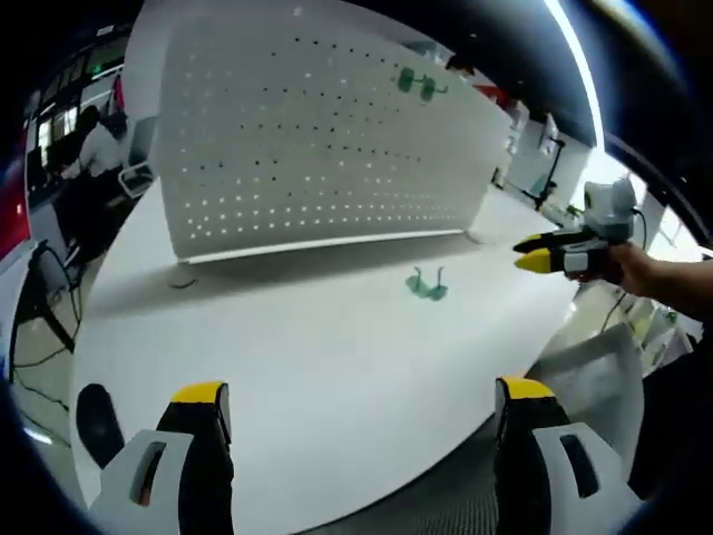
The real-world distance between the spot at pixel <421, 124> and the spot at pixel <232, 340> is approximately 0.438 m.
Between the hook located at <438, 292> and the spot at pixel <232, 340>, the greater distance from the camera belongs to the hook located at <438, 292>.
Ranking the spot at pixel <421, 124> and the spot at pixel <167, 299> by depth, the farther comes out as the spot at pixel <421, 124>.
From the look of it, the spot at pixel <299, 265> is 0.369 m from the camera.
Of the spot at pixel <378, 202> and the spot at pixel <296, 182>, the camera is closer to the spot at pixel <296, 182>.
The range from the camera to the spot at pixel <524, 395> is 0.076 m.
The direct distance between the spot at pixel <167, 299> and the hook located at <438, 292> works out to 0.425 m.
